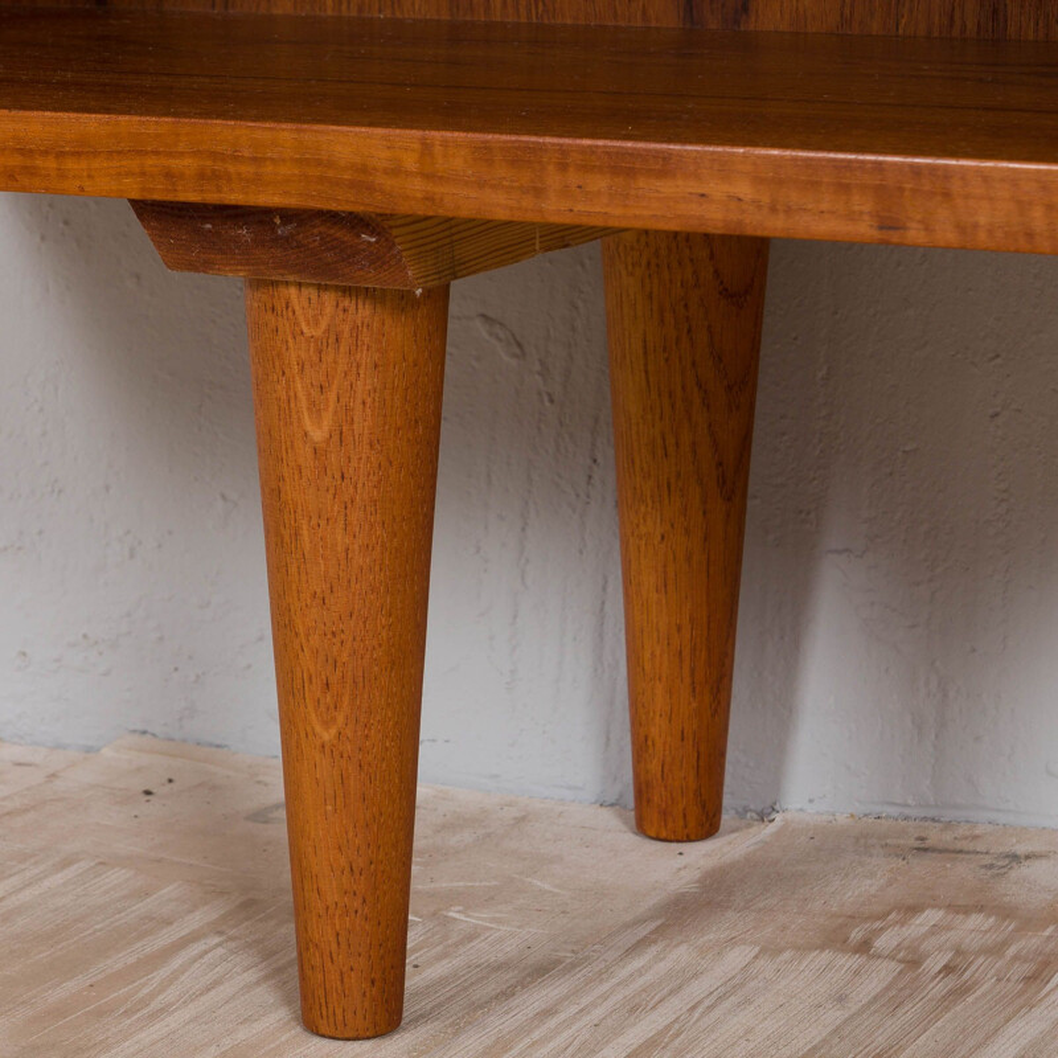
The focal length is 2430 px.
**Question:** The tapered wooden leg at (347, 614) length? (Unit: cm) No need to be exact. Just the number.
**Answer:** 18

